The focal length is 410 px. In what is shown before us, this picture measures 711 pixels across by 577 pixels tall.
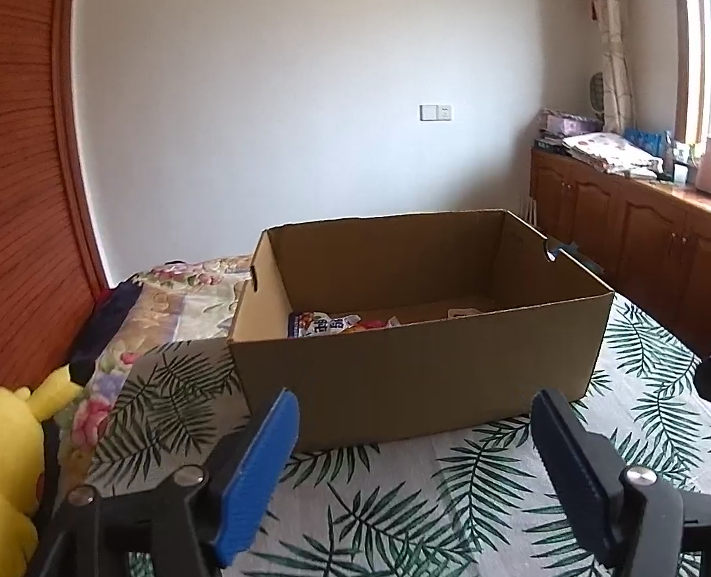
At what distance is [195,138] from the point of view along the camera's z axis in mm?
1849

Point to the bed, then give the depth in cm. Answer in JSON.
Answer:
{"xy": [420, 543], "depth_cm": 24.1}

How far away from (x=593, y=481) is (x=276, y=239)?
441 millimetres

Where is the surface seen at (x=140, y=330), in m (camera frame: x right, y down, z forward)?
(-0.529, 0.099, 0.890)

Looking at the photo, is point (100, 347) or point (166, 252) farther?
point (166, 252)

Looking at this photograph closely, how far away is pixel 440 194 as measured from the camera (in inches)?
85.05

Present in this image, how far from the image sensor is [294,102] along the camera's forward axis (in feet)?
6.049

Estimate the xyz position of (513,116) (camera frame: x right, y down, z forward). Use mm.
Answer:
(854, -968, 1991)

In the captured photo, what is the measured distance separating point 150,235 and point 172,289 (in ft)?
3.571

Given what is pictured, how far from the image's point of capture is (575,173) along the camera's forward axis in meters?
1.711

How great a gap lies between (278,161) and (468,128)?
3.334 ft

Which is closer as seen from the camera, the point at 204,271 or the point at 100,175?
the point at 204,271

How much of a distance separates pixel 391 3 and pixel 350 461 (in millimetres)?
2058

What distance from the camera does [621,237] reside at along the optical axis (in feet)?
4.808

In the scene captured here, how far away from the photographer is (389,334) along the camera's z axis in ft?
0.891

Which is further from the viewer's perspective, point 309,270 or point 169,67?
point 169,67

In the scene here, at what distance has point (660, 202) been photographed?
1198 millimetres

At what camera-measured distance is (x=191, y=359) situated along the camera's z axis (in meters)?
0.456

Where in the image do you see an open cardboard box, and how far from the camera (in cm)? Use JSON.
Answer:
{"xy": [420, 372], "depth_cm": 29.3}
